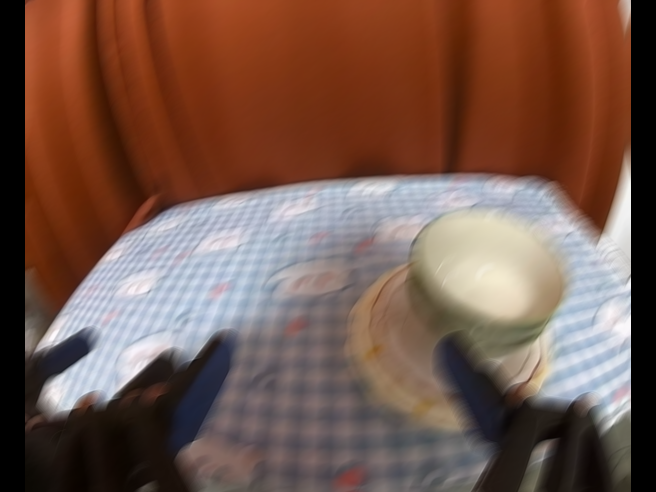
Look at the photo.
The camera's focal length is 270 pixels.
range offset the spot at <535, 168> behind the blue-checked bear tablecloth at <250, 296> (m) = 0.199
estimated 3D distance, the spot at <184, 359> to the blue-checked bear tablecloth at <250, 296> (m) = 0.121
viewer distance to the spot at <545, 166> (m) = 0.518
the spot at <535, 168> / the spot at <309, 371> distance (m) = 0.727
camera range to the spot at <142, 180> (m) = 0.629
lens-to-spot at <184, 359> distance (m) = 0.259
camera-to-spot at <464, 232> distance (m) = 0.207
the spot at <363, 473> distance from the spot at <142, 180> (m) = 0.831
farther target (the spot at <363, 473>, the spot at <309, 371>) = spot at <309, 371>
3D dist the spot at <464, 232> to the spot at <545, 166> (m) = 0.596
